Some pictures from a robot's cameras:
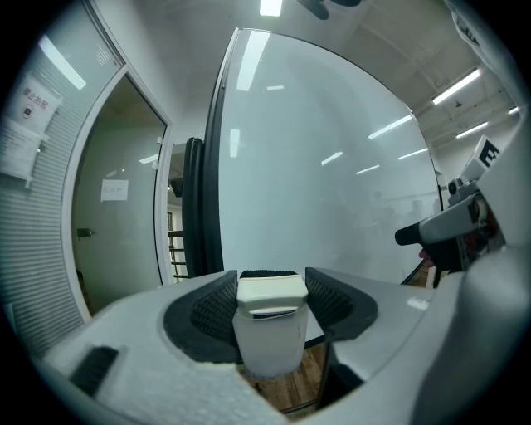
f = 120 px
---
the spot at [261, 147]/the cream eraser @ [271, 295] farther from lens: the spot at [261, 147]
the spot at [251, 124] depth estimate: 6 inches
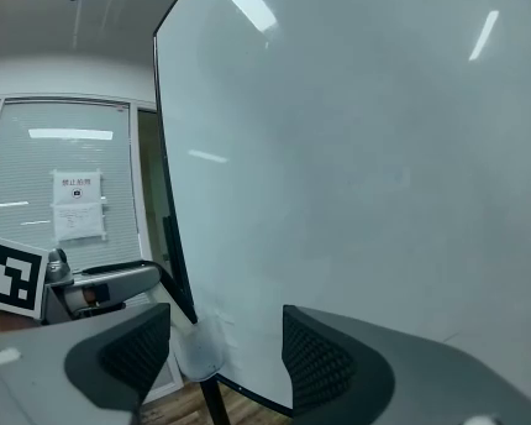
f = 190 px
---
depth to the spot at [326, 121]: 6 inches
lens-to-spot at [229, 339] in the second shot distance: 10 inches
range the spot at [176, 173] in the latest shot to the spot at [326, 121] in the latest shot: 10 inches
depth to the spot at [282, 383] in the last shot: 8 inches
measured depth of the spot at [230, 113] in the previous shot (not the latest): 6 inches
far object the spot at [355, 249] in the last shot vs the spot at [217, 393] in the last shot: the spot at [217, 393] in the last shot
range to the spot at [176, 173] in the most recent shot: 12 inches
